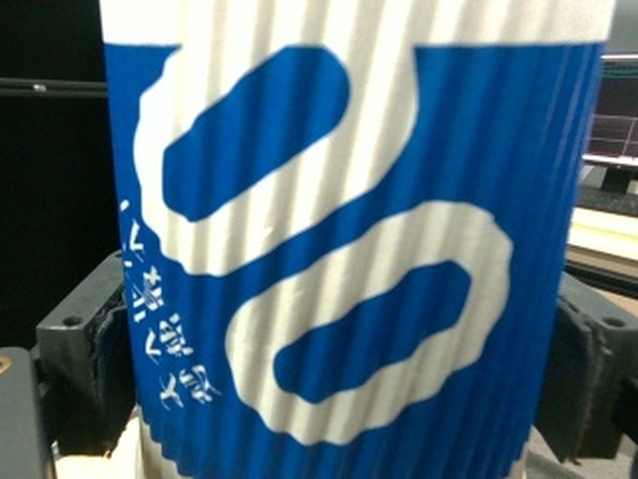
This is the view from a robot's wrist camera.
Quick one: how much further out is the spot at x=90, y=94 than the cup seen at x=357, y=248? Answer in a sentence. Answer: The depth of the spot at x=90, y=94 exceeds that of the cup seen at x=357, y=248 by 104.7 cm.
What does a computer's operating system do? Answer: It manages the computer's hardware and lets other programs run on it.
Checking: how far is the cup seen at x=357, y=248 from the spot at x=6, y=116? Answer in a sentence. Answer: The cup seen at x=357, y=248 and the spot at x=6, y=116 sit about 121.8 cm from each other.
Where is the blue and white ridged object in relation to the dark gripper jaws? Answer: The blue and white ridged object is between the two dark gripper jaws.
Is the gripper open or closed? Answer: Open, with its jaws apart.
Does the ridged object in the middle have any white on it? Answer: Yes, it does.
